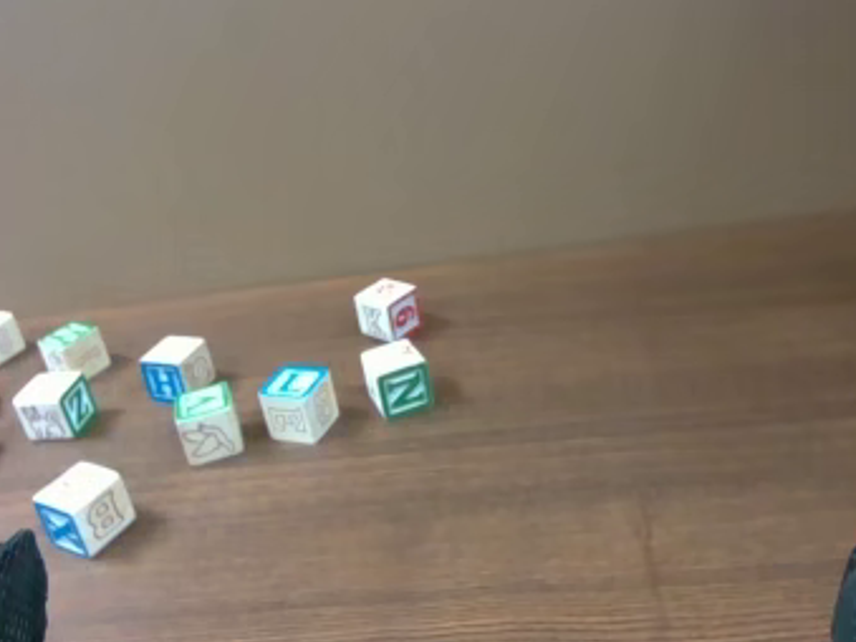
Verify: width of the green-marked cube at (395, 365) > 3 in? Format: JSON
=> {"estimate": false}
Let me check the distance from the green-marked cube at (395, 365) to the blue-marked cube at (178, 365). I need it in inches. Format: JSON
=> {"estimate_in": 5.5}
